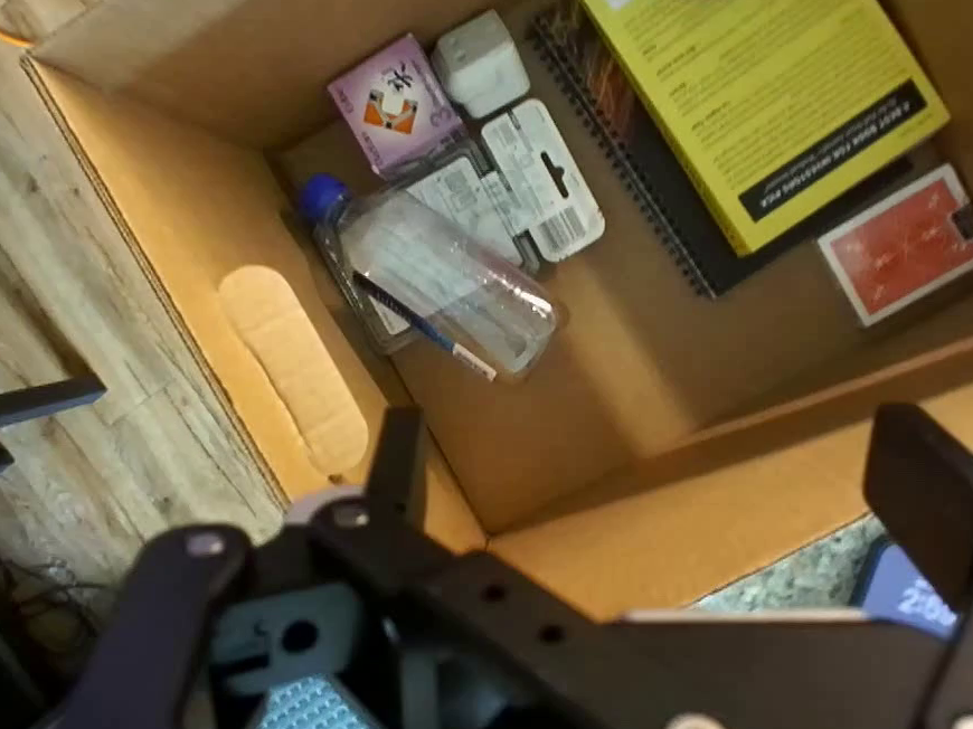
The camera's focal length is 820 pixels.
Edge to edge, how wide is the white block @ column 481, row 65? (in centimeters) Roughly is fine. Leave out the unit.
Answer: 5
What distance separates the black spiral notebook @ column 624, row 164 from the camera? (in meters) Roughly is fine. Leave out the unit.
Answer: 0.54
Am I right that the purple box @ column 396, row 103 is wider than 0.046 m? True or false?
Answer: true
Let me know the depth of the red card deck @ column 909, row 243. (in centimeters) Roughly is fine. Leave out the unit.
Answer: 52
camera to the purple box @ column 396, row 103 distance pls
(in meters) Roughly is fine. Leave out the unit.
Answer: 0.50
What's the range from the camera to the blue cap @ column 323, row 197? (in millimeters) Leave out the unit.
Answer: 497
